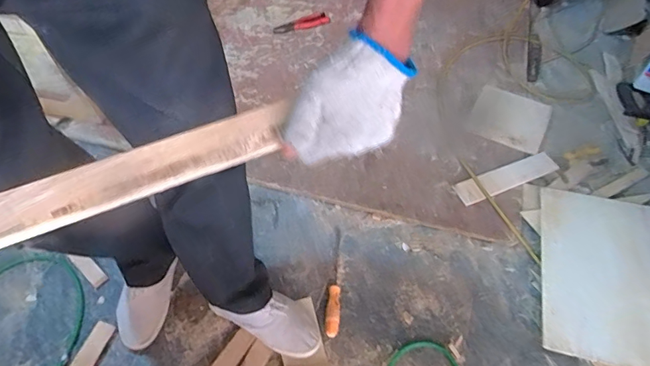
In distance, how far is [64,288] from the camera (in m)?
0.907

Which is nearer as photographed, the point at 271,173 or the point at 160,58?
the point at 160,58

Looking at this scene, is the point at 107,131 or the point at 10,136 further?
the point at 107,131

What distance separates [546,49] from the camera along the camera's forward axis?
1264 millimetres

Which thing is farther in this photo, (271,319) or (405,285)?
(405,285)

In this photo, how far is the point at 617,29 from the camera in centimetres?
127.8

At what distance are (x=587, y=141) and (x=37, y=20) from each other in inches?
44.87

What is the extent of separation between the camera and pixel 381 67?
37.2 centimetres

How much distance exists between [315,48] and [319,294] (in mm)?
804

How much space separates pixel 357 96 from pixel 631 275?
77.0 centimetres

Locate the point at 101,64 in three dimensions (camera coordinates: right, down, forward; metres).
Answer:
(-0.242, -0.128, 0.461)

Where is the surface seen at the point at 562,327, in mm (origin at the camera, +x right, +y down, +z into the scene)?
(449, 275, 807)

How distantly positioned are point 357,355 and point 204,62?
59.4 centimetres

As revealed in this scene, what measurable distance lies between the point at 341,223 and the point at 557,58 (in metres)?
0.834

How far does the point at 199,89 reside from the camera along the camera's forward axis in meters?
0.523

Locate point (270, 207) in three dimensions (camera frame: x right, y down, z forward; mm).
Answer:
(-128, 59, 1008)

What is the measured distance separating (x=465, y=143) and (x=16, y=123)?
93.6 centimetres

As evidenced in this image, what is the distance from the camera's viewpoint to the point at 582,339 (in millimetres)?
786

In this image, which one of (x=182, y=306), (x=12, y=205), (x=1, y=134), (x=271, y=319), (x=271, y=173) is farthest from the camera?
(x=271, y=173)

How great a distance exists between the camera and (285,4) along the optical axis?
58.18 inches

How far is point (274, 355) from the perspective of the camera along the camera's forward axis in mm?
810

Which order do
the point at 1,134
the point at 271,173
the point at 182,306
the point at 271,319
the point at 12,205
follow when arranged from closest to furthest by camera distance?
the point at 12,205, the point at 1,134, the point at 271,319, the point at 182,306, the point at 271,173

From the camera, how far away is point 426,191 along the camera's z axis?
1.005m
